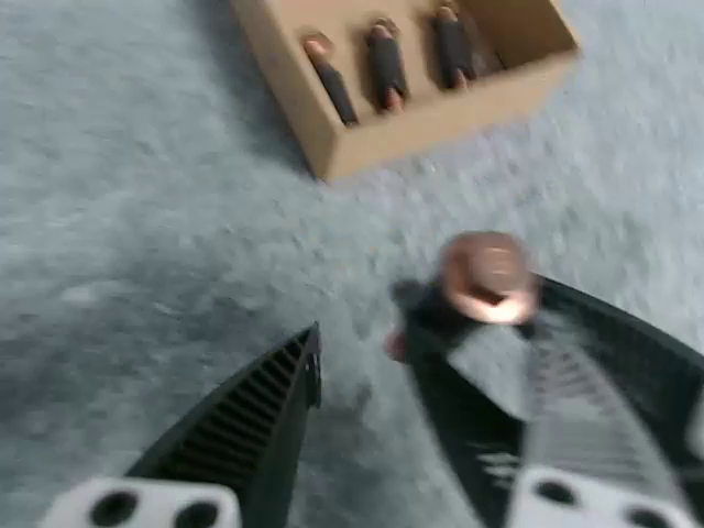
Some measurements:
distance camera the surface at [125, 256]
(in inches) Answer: 8.8 inches
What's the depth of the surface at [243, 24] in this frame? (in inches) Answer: 10.5 inches
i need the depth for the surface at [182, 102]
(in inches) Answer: 9.9 inches
